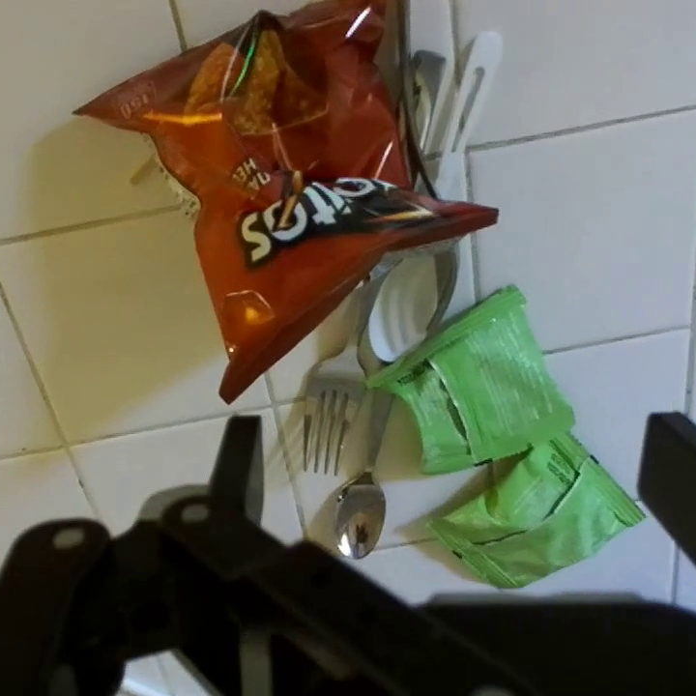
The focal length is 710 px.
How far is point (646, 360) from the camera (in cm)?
37.6
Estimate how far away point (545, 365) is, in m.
0.372
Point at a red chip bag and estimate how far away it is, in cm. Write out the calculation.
Location: (263, 109)
Edges: (218, 38), (351, 290)
Apparent size = √((351 − 218)² + (290 − 38)²) = 285 px
Physical size ≈ 10.6 cm
Depth = focal length × physical size / apparent size = 710 × 10.6 / 285 = 26.4 cm
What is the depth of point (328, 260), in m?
0.253
